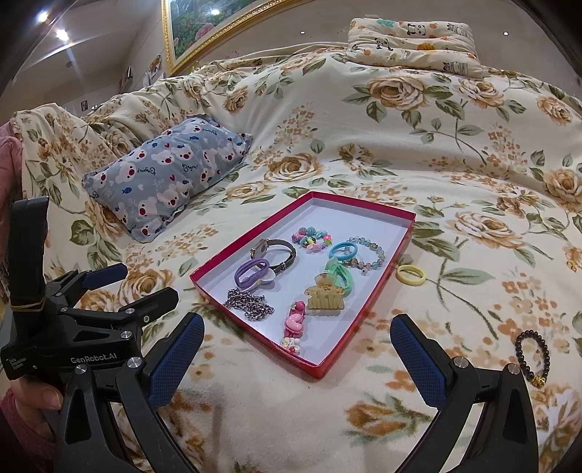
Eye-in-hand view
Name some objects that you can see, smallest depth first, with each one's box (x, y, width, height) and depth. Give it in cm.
- red shallow box: [190, 192, 225, 186], 21.2 cm
- pink hair clip: [280, 301, 26, 53], 21.2 cm
- beige hair claw clip: [304, 273, 40, 37], 22.5 cm
- silver metal chain: [224, 289, 50, 32], 24.9 cm
- yellow hair tie: [396, 265, 30, 21], 26.1 cm
- green hair tie: [325, 257, 28, 40], 27.0 cm
- colorful bead bracelet: [343, 237, 42, 38], 28.9 cm
- purple hair tie: [234, 258, 36, 32], 29.5 cm
- wristwatch: [250, 239, 46, 36], 32.3 cm
- colorful bead bracelet: [291, 227, 41, 26], 34.1 cm
- blue patterned pillow: [83, 114, 169, 128], 51.1 cm

